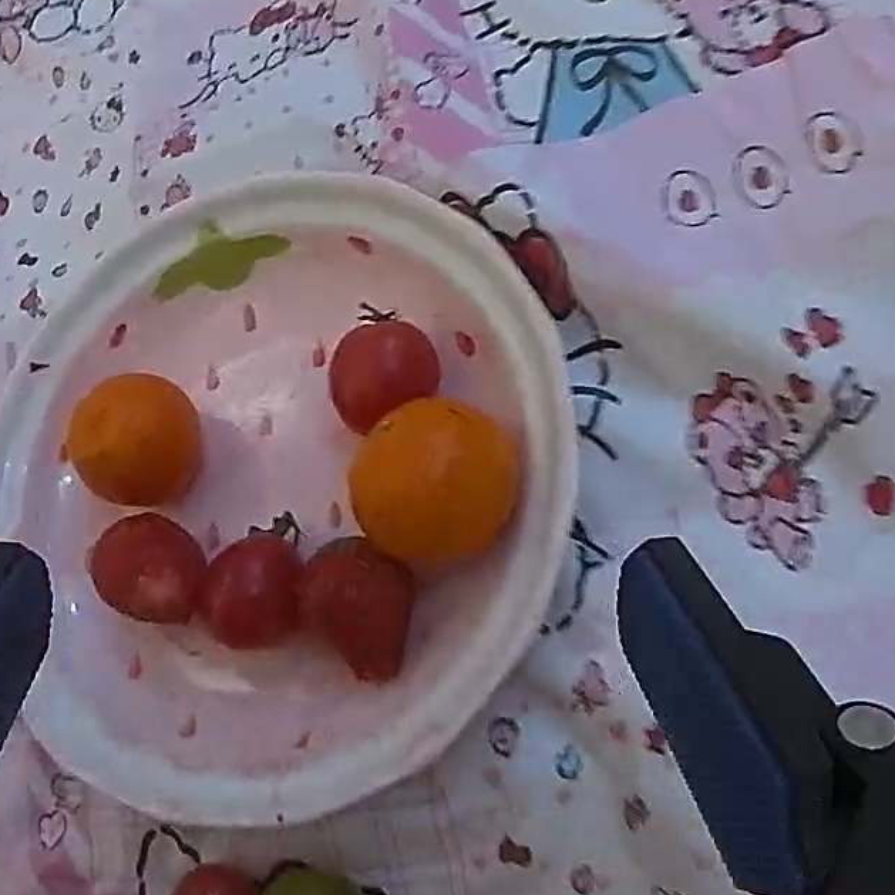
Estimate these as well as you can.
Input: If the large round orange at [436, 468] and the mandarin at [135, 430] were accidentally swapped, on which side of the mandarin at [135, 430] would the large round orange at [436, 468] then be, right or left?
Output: left
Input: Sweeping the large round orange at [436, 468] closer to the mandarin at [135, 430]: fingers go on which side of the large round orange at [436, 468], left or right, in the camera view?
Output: right
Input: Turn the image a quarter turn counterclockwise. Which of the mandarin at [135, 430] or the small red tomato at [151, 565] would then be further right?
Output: the small red tomato
